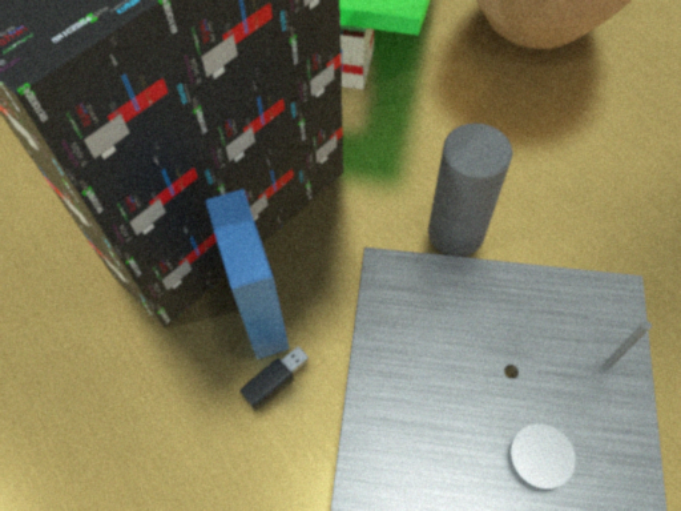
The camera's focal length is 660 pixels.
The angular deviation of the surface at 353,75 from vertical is 0 degrees.
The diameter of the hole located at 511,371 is 7 millimeters.
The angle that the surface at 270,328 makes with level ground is 90 degrees.
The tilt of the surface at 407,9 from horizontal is 25 degrees.
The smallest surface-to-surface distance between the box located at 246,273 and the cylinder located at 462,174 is 96 millimeters.
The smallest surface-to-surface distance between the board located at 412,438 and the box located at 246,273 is 33 millimeters.
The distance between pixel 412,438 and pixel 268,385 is 75 millimeters.
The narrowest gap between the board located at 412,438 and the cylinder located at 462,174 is 6 millimeters.
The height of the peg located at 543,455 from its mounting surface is 9 millimeters.
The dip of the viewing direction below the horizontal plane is 61 degrees.
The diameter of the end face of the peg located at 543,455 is 29 millimeters.
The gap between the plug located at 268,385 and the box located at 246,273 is 4 millimeters.
